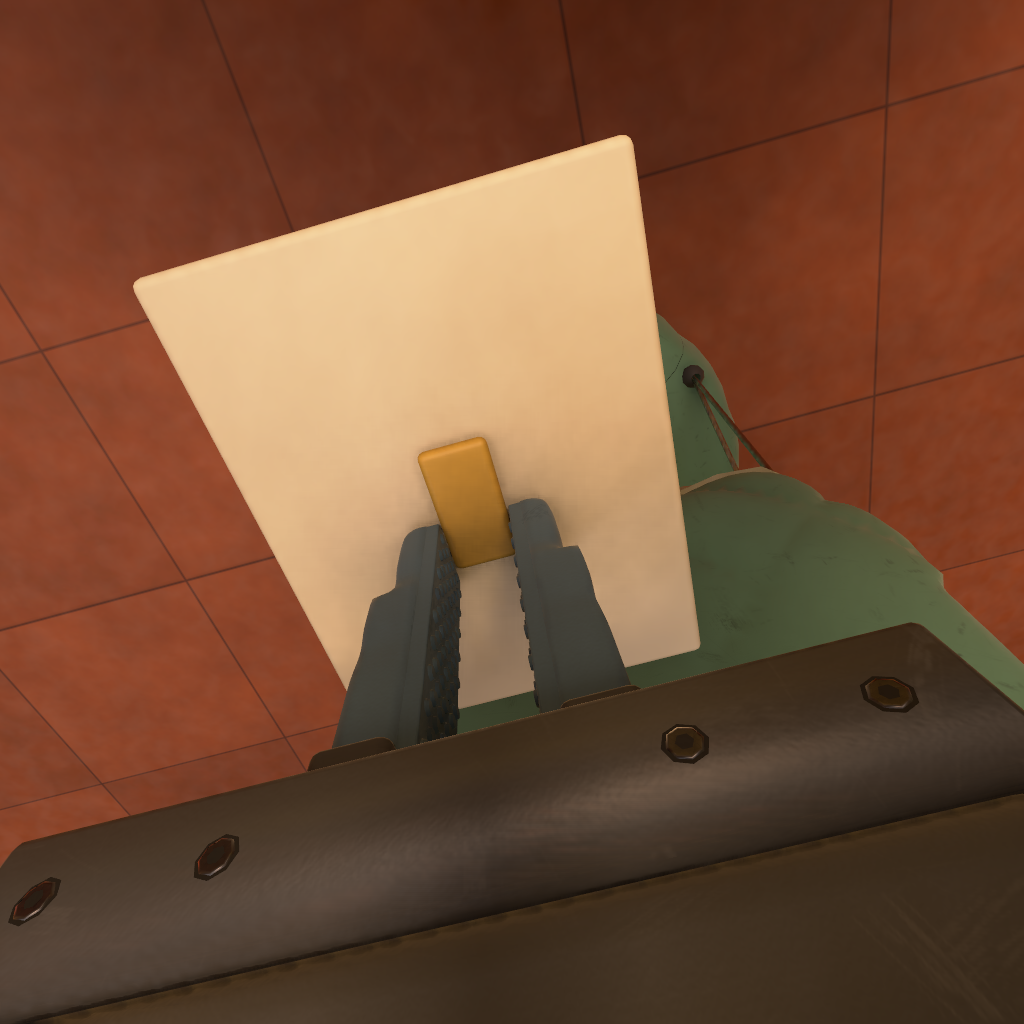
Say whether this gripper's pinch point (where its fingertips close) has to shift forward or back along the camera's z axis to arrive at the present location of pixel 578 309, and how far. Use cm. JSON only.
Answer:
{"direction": "back", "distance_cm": 2.5}

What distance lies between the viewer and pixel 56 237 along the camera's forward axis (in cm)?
75.9

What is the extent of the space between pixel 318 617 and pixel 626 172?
136mm

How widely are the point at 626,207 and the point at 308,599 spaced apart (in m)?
0.128

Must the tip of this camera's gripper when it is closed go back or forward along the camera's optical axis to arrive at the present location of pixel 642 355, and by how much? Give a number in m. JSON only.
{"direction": "back", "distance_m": 0.019}

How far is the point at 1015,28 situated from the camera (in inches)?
29.14

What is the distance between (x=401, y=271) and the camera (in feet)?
0.398

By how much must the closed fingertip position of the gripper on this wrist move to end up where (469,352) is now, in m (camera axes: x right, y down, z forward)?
(-0.002, -0.046, -0.022)

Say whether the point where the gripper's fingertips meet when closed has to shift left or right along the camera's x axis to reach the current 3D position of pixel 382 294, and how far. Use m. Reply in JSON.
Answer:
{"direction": "left", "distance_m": 0.021}

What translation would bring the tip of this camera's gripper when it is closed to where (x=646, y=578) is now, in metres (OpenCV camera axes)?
(0.047, 0.011, 0.009)

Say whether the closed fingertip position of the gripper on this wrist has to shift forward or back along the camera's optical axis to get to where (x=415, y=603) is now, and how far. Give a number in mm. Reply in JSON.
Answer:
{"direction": "back", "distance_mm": 37}

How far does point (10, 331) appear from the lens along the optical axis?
31.69 inches

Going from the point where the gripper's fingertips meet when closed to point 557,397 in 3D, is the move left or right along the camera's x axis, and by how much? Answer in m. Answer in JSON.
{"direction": "right", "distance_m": 0.019}

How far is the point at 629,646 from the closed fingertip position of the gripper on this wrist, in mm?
59

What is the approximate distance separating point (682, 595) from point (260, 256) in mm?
140

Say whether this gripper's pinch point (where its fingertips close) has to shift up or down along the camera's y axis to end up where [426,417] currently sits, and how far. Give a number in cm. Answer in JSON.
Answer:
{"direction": "up", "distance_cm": 3.2}

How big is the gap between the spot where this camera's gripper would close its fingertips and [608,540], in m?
0.035

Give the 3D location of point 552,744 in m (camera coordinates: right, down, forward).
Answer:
(0.004, 0.025, 0.060)

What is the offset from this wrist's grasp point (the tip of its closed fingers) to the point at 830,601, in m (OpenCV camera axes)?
(0.155, 0.033, 0.104)

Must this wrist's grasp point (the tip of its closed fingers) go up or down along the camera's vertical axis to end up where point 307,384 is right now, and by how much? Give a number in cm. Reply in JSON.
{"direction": "up", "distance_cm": 3.9}
